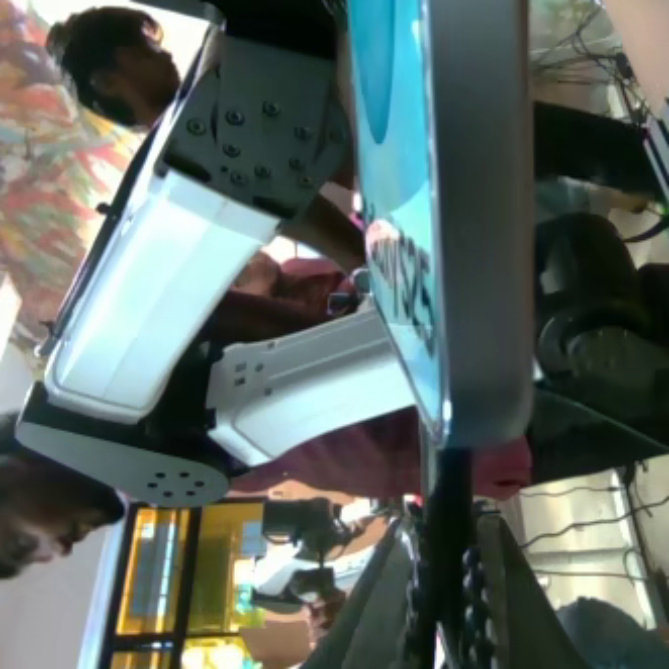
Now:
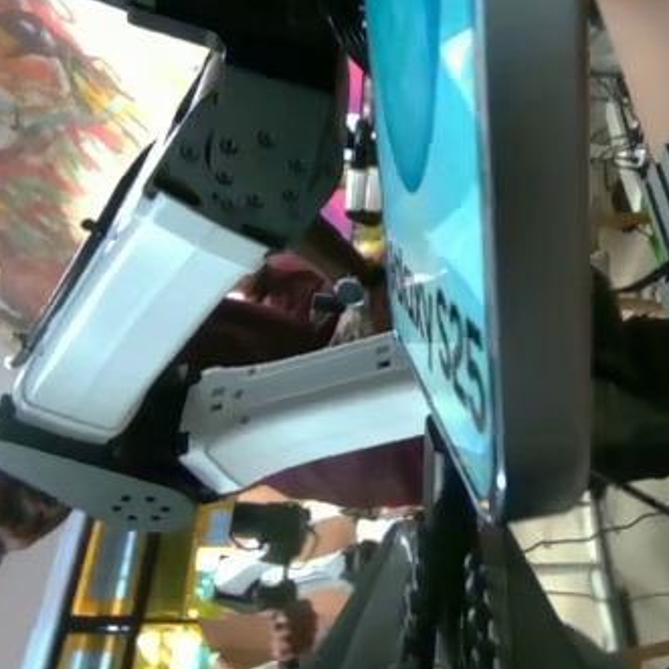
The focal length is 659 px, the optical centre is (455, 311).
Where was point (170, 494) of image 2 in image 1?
[203, 469]
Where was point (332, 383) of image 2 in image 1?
[350, 348]
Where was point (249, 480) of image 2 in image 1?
[277, 450]
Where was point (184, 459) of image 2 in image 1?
[213, 434]
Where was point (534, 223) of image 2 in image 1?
moved
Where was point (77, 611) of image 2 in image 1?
[121, 630]
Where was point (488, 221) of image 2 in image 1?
moved
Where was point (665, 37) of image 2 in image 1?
out of view
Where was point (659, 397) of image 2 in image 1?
out of view
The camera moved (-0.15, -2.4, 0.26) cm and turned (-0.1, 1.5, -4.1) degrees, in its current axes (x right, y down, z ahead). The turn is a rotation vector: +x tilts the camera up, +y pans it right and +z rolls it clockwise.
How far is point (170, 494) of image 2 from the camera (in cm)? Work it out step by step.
In image 1: (203, 469)
Lens distortion: small
With the camera's turn undone = (203, 469) rotated by (0.1, -1.5, 4.1) degrees = (172, 450)
Disparity in y = 450 - 494 = -44 px
Pixels from centre = 450 - 311 = 139 px
Depth = (focal length * move down - pixels from centre * move ahead) / disparity = (659 * (-2.4) - 139 * 0.26) / (-44) = (-1581.6 - 36.14) / (-44) = -1617.74 / (-44) = 36.8 cm
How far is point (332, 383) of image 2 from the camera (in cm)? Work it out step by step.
In image 1: (350, 348)
Lens distortion: small
With the camera's turn undone = (350, 348) rotated by (0.1, -1.5, 4.1) degrees = (330, 339)
Disparity in y = 339 - 383 = -44 px
Pixels from centre = 339 - 311 = 28 px
Depth = (focal length * move down - pixels from centre * move ahead) / disparity = (659 * (-2.4) - 28 * 0.26) / (-44) = (-1581.6 - 7.28) / (-44) = -1588.88 / (-44) = 36.1 cm
